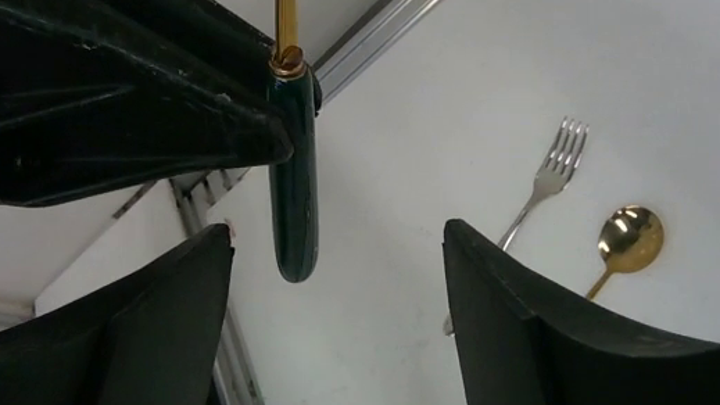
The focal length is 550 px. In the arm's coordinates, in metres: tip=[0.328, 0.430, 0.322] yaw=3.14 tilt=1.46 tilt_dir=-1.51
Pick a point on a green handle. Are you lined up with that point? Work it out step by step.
Green handle: at (293, 178)
Going straight down, the gripper lands at: (578, 391)
Gap right in the image ≈ 0.001 m
Gap up in the image ≈ 0.006 m
Image right, in the arm's axes = (cos(yaw), sin(yaw)) = (cos(3.14), sin(3.14)) = (-1.000, 0.002)
Image up, in the arm's axes = (-sin(yaw), cos(yaw)) = (-0.002, -1.000)
Move = gap right · image right + gap up · image up = 0.001 · (-1.000, 0.002) + 0.006 · (-0.002, -1.000) = (-0.001, -0.006) m
Goal = tip + move = (0.328, 0.430) + (-0.001, -0.006) = (0.327, 0.424) m
Distance to move = √((-0.001)² + (-0.006)²) = 0.006 m
Lined up (within 0.02 m)? 0.006 < 0.02, so yes
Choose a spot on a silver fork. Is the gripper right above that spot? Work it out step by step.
Silver fork: at (558, 165)
Going straight down, the gripper lands at: (578, 391)
Gap right in the image ≈ 0.022 m (measured parallel to the ground, though from here the point appears left of the landing spot)
Gap up in the image ≈ 0.163 m
Image right, in the arm's axes = (cos(yaw), sin(yaw)) = (cos(3.14), sin(3.14)) = (-1.000, 0.002)
Image up, in the arm's axes = (-sin(yaw), cos(yaw)) = (-0.002, -1.000)
Move = gap right · image right + gap up · image up = 0.022 · (-1.000, 0.002) + 0.163 · (-0.002, -1.000) = (-0.022, -0.163) m
Goal = tip + move = (0.328, 0.430) + (-0.022, -0.163) = (0.306, 0.267) m
Distance to move = √((-0.022)² + (-0.163)²) = 0.164 m
Lined up (within 0.02 m)? 0.164 ≥ 0.02, so no
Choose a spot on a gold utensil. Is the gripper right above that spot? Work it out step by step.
Gold utensil: at (633, 235)
Going straight down, the gripper lands at: (578, 391)
Gap right in the image ≈ 0.060 m
Gap up in the image ≈ 0.092 m
Image right, in the arm's axes = (cos(yaw), sin(yaw)) = (cos(3.14), sin(3.14)) = (-1.000, 0.002)
Image up, in the arm's axes = (-sin(yaw), cos(yaw)) = (-0.002, -1.000)
Move = gap right · image right + gap up · image up = 0.060 · (-1.000, 0.002) + 0.092 · (-0.002, -1.000) = (-0.060, -0.092) m
Goal = tip + move = (0.328, 0.430) + (-0.060, -0.092) = (0.268, 0.338) m
Distance to move = √((-0.060)² + (-0.092)²) = 0.110 m
Lined up (within 0.02 m)? 0.110 ≥ 0.02, so no
